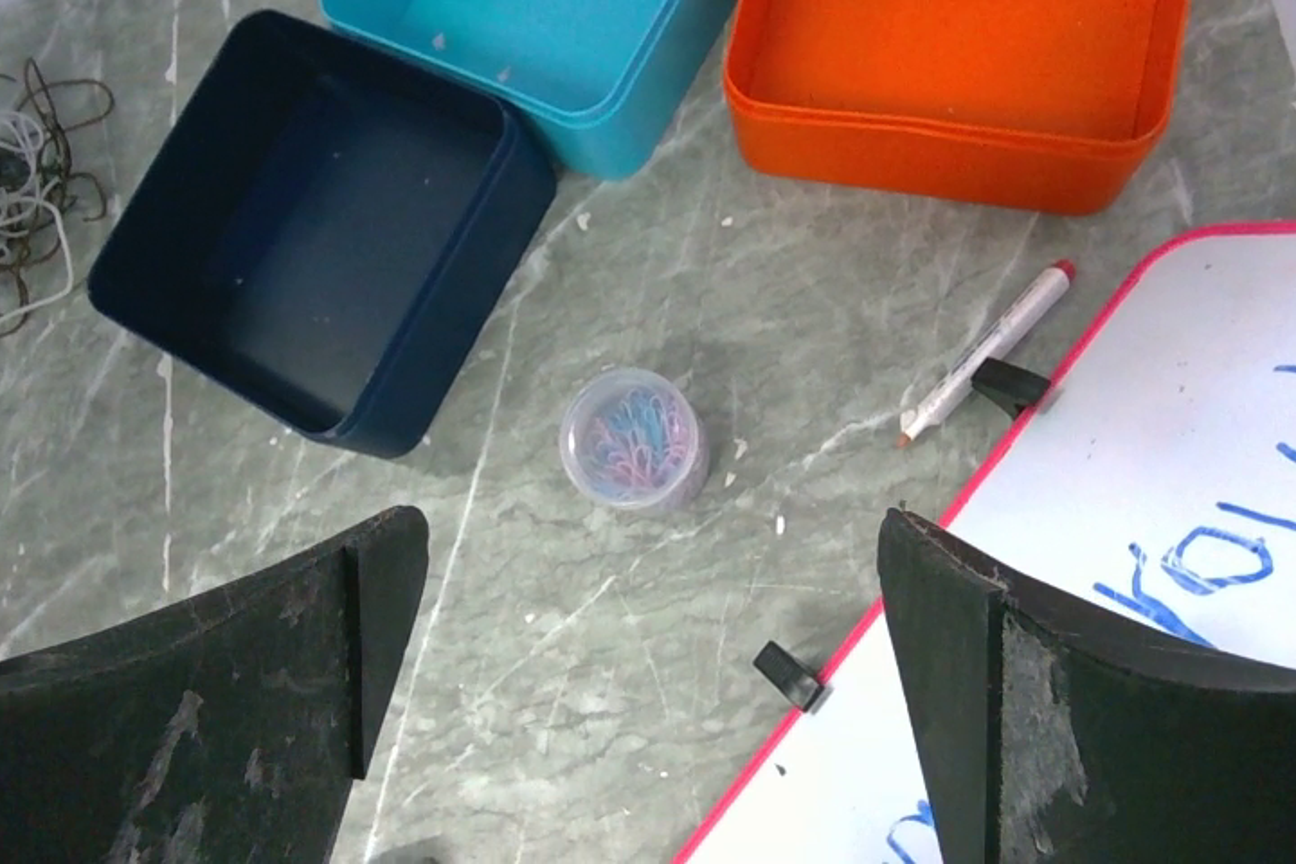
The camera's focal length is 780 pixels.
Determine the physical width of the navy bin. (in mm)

196mm.

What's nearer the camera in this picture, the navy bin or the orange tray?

The orange tray.

